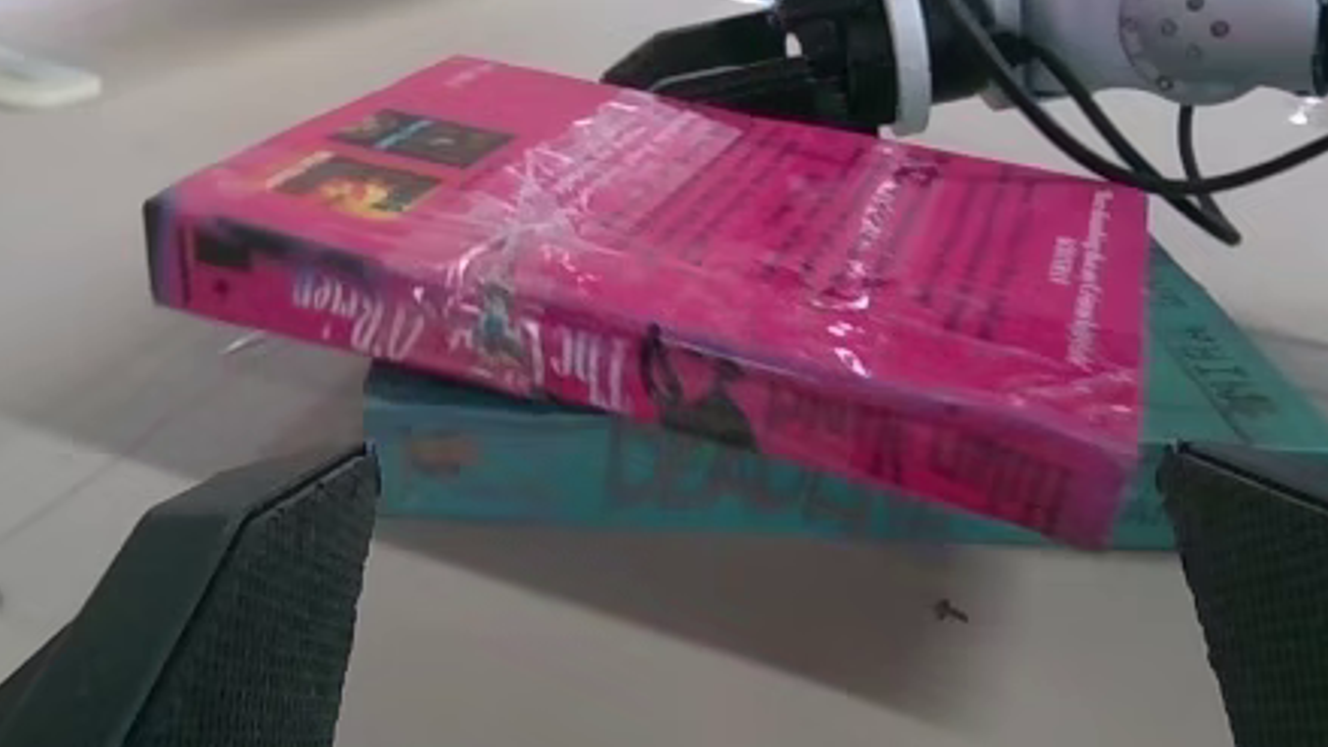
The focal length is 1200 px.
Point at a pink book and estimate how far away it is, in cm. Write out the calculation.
Pixel: (906, 316)
Opposite edges: (255, 147), (1142, 377)
Apparent size = √((1142 - 255)² + (377 - 147)²) = 916 px
Real size ≈ 21.2 cm
Distance from the camera = focal length · real size / apparent size = 1200 · 21.2 / 916 = 27.8 cm
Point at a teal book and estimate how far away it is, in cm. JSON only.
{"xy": [467, 452], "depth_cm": 27.3}
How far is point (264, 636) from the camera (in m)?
0.08
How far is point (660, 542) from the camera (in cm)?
28.0
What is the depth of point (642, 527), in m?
0.28
